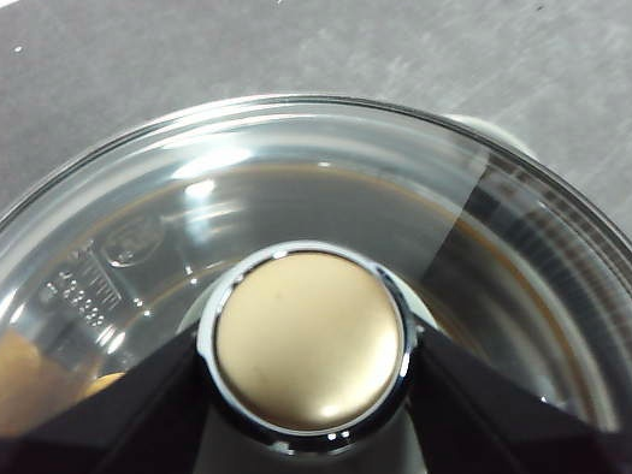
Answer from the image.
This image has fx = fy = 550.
Query: What's the distance to pixel (244,298) from the camera position?
Result: I'd say 10.8 cm.
Query: Between pixel (437,467) and pixel (372,36), which is further from where the shot was taken?
Result: Looks like pixel (372,36).
Query: What is the Euclidean distance between pixel (464,343) and pixel (437,467)?
Result: Around 9.5 cm.
Query: Compute the depth of pixel (464,343) in camera coordinates.
Result: Estimated at 19.5 cm.
Query: Range to pixel (474,96)?
Result: Roughly 42.3 cm from the viewpoint.
Query: What's the distance from my viewpoint to pixel (206,200)?
Result: I'd estimate 19.8 cm.
Query: Taking 20 cm as the threshold, is pixel (343,421) beyond it from the camera? True or false?
Result: false
Query: Could you work out the distance between pixel (244,298) and pixel (474,96)?
Result: Approximately 36.4 cm.
